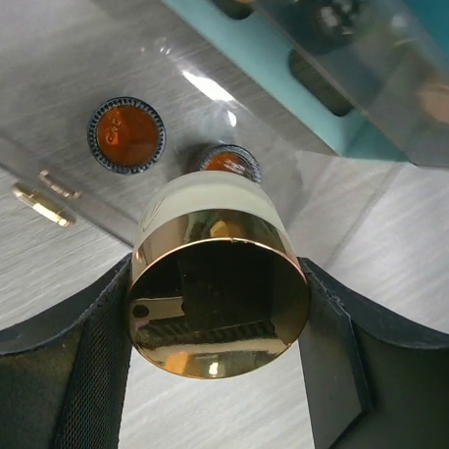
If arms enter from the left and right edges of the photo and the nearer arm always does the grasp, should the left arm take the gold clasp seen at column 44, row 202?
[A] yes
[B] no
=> A
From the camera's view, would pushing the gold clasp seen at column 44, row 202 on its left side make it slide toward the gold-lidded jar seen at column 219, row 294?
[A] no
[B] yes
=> B
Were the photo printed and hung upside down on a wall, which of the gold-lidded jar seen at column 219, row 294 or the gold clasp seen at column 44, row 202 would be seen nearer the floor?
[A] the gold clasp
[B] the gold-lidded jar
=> A
